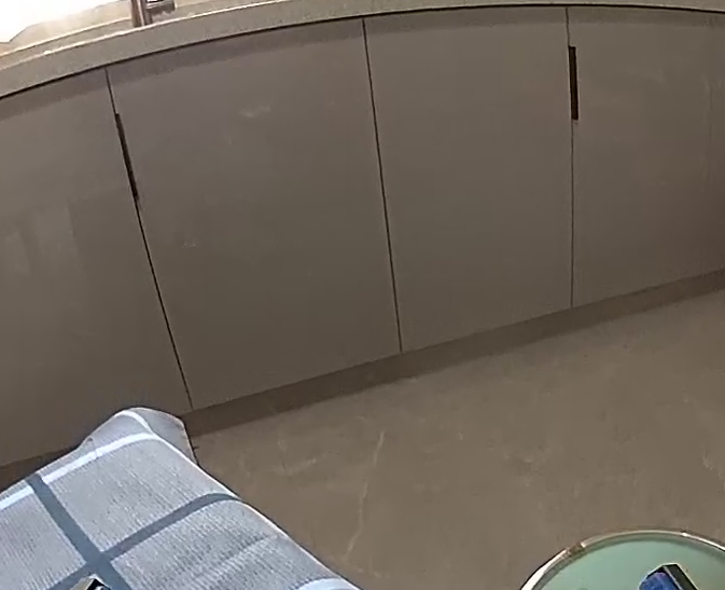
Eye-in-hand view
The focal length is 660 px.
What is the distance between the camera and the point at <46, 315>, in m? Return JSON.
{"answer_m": 1.08}
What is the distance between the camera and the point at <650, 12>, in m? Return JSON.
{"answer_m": 1.21}
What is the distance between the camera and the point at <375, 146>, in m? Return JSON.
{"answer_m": 1.16}
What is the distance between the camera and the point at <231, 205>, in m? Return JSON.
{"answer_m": 1.12}
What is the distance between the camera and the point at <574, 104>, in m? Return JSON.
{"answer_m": 1.24}
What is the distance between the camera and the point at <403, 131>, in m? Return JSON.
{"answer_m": 1.16}
